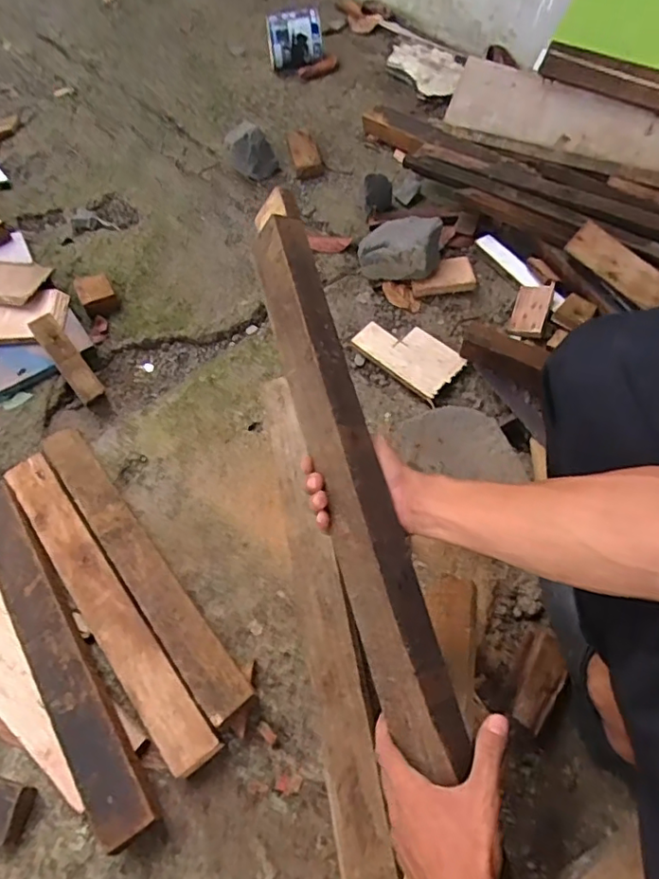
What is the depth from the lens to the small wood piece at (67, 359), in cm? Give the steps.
Edge pixels: (37, 318), (97, 400)
Real size across the line of sight ≈ 17.1 cm
Size in pixels = √((97 − 37)² + (400 − 318)²) = 102 px
Focal length ≈ 580 px
Distance = focal length × real size / size in pixels = 580 × 17.1 / 102 = 97.2 cm
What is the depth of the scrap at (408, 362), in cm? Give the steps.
Edge pixels: (367, 324), (450, 383)
Real size across the line of sight ≈ 17.5 cm
Size in pixels = √((450 − 367)² + (383 − 324)²) = 102 px
Distance = focal length × real size / size in pixels = 580 × 17.5 / 102 = 99.5 cm
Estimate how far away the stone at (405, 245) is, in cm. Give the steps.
Edge pixels: (357, 249), (440, 249)
Real size across the line of sight ≈ 15.1 cm
Size in pixels = 440 − 357 = 83 px
Distance = focal length × real size / size in pixels = 580 × 15.1 / 83 = 105.5 cm
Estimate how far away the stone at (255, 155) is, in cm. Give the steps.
Edge pixels: (238, 124), (267, 180)
Real size across the line of sight ≈ 13.4 cm
Size in pixels = √((267 − 238)² + (180 − 124)²) = 63 px
Distance = focal length × real size / size in pixels = 580 × 13.4 / 63 = 123.4 cm
